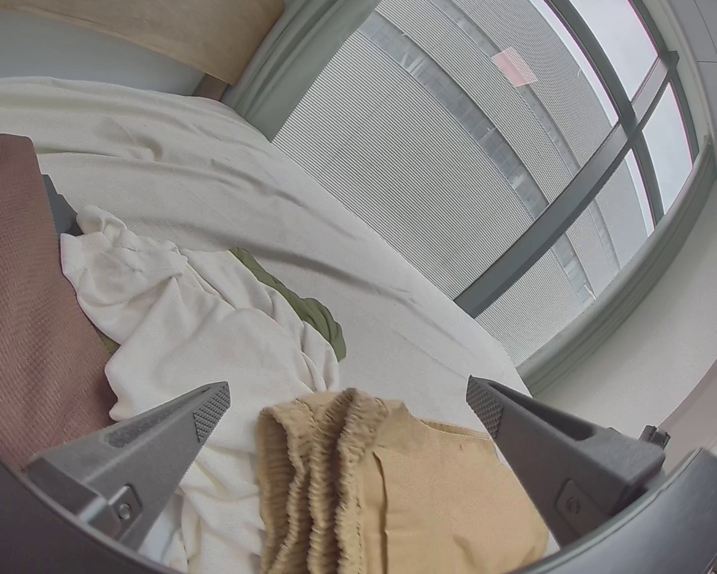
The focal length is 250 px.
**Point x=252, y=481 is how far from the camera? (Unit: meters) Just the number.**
0.107

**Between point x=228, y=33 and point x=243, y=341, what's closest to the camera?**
point x=243, y=341

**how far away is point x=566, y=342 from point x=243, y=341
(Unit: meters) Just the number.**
1.980

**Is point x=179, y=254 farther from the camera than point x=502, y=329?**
No

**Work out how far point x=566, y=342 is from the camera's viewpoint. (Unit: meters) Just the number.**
1.439

